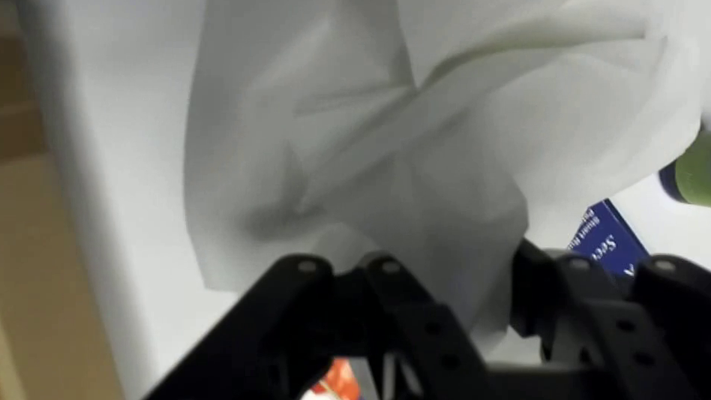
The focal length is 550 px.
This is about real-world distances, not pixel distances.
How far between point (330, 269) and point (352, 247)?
2.7cm

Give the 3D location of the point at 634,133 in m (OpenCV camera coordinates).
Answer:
(0.084, -0.020, 0.166)

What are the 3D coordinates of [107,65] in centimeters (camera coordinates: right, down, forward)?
(-12.2, -6.6, 26.8)

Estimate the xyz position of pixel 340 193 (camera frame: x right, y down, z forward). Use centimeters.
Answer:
(-0.4, -0.2, 15.6)

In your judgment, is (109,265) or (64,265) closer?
(64,265)

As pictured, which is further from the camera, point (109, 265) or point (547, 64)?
point (109, 265)

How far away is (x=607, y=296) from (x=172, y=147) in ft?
0.75

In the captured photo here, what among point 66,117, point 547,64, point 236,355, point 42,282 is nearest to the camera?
point 236,355

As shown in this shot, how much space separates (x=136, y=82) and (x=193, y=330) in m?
0.13

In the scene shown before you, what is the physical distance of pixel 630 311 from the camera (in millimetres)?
100

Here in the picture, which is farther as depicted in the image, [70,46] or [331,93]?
[70,46]

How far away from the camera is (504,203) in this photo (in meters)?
0.15

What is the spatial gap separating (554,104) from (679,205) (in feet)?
0.97

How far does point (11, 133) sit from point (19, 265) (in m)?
0.05

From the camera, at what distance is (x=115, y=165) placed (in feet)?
0.90

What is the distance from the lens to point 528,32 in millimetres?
159

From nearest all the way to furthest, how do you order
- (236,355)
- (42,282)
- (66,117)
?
(236,355) → (42,282) → (66,117)

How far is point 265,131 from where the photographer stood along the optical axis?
0.16 meters

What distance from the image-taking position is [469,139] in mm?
154

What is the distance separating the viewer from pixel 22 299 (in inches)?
8.93

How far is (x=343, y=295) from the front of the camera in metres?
0.13

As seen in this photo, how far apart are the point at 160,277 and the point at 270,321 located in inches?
7.97

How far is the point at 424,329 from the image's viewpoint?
9.5cm
